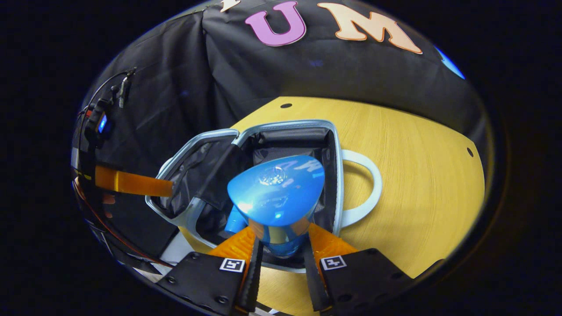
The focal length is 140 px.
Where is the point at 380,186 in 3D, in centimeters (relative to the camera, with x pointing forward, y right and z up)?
(17.2, 14.8, -4.1)

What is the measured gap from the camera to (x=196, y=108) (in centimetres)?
76.9

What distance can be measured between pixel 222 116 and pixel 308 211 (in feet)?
3.661

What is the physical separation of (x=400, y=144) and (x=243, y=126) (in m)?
0.575

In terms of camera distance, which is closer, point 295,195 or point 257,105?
point 295,195

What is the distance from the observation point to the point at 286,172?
0.241ft

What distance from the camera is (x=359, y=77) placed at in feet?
1.356

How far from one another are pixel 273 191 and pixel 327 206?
164 mm

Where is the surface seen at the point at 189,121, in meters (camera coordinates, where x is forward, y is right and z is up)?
(0.753, -0.613, 0.310)

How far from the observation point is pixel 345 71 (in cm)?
42.6

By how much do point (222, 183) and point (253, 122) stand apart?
0.394 metres

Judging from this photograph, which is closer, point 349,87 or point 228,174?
point 228,174

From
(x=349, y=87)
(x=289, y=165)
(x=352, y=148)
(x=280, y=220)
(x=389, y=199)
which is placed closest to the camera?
(x=280, y=220)

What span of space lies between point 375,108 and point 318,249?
62.9 cm

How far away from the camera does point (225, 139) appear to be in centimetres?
36.7

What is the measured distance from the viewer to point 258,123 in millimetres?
545

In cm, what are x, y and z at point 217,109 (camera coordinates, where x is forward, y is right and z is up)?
(93.7, -49.6, 46.4)

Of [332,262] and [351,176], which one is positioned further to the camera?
[351,176]

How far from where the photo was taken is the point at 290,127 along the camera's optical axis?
0.324m

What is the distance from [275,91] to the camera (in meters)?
0.698

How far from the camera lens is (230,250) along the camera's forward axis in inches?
3.22

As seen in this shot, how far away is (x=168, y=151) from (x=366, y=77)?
111.8 cm

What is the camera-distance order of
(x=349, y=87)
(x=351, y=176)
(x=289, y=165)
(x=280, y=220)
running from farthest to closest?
1. (x=349, y=87)
2. (x=351, y=176)
3. (x=289, y=165)
4. (x=280, y=220)
